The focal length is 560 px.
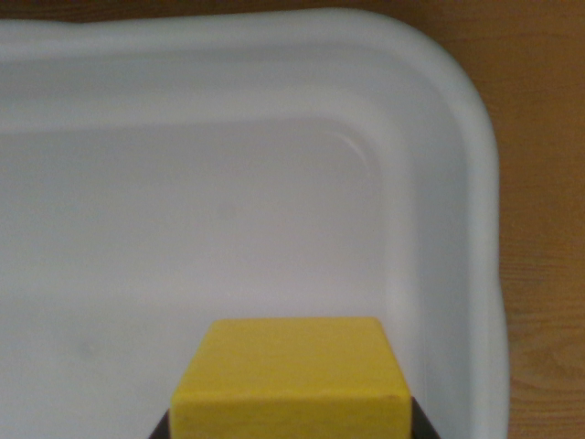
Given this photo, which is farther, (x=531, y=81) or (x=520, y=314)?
(x=520, y=314)

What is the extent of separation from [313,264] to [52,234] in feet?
0.678

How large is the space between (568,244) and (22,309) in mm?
431

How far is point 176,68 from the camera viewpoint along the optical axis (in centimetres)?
41.7

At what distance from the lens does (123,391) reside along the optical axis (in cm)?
46.2

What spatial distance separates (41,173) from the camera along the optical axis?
0.434 meters

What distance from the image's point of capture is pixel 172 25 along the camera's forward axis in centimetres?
30.5

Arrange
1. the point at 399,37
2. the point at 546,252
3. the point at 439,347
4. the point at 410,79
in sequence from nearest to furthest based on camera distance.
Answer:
1. the point at 399,37
2. the point at 410,79
3. the point at 439,347
4. the point at 546,252

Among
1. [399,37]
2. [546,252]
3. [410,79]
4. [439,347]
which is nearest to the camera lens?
[399,37]

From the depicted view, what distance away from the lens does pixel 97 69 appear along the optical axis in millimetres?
419

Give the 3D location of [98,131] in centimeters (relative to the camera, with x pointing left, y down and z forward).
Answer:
(15.0, -7.2, 42.7)

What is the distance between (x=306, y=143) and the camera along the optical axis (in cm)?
42.3

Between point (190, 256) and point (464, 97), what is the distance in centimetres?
24.2

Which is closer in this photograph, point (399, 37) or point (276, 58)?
point (399, 37)

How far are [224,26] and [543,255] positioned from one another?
29.3 centimetres

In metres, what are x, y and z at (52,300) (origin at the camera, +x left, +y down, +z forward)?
(0.195, 0.060, 0.451)

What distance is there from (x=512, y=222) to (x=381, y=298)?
0.377ft

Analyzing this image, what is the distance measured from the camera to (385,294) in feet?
1.447

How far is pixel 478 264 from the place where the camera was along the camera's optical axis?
318 mm

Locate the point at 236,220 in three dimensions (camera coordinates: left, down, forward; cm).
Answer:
(4.7, -0.4, 43.5)

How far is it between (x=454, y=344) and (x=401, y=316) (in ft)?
0.264

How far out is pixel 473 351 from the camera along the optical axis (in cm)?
33.3

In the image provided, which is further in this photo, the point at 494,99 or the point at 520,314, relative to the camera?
the point at 520,314
